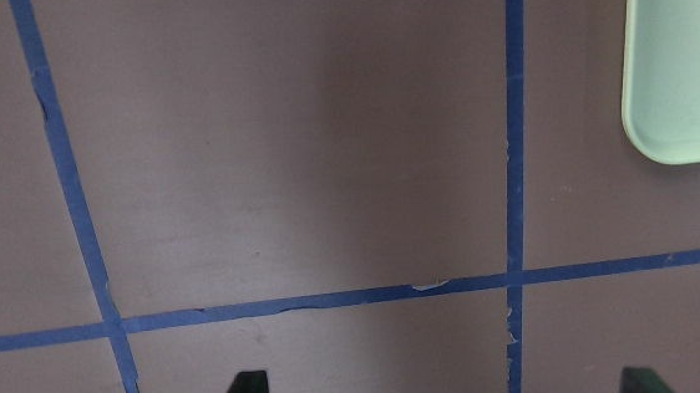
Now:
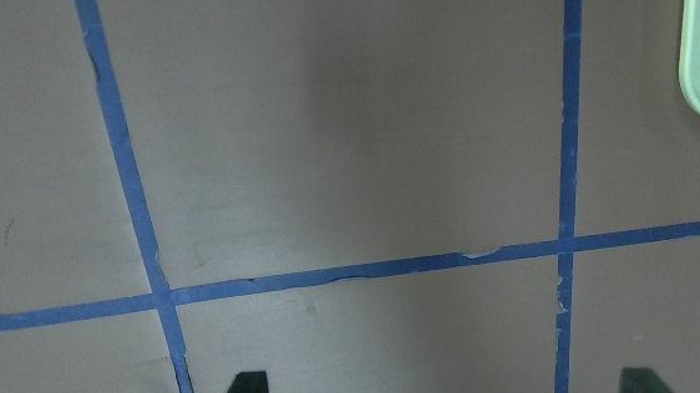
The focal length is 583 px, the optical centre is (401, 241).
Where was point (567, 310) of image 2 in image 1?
[517, 340]
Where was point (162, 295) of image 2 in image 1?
[113, 324]
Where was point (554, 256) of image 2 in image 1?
[503, 289]
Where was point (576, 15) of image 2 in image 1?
[518, 57]
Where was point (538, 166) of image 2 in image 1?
[484, 202]
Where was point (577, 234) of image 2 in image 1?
[525, 267]
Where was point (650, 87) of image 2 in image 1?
[595, 126]
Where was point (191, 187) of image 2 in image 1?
[139, 221]
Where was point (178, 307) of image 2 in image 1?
[129, 336]
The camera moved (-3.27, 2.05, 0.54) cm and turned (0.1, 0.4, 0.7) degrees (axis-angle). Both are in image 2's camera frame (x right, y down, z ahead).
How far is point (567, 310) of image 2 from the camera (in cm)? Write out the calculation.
Same point in image 1: (517, 340)
Lens distortion: small
Without the rotation = (517, 340) rotated by (-0.1, -0.4, -0.7) degrees = (514, 340)
Disparity in x = 514 - 567 = -53 px
Pixels from centre = 514 - 401 = 113 px
Depth = (focal length * move right - pixels from centre * move ahead) / disparity = (583 * (-3.27) - 113 * 0.54) / (-53) = (-1906.41 - 61.02) / (-53) = -1967.43 / (-53) = 37.1 cm
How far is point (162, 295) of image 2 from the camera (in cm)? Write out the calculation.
Same point in image 1: (113, 324)
Lens distortion: small
Without the rotation = (113, 324) rotated by (-0.1, -0.4, -0.7) degrees = (109, 329)
Disparity in x = 109 - 162 = -53 px
Pixels from centre = 109 - 401 = -292 px
Depth = (focal length * move right - pixels from centre * move ahead) / disparity = (583 * (-3.27) - (-292) * 0.54) / (-53) = (-1906.41 - (-157.68)) / (-53) = -1748.73 / (-53) = 33.0 cm
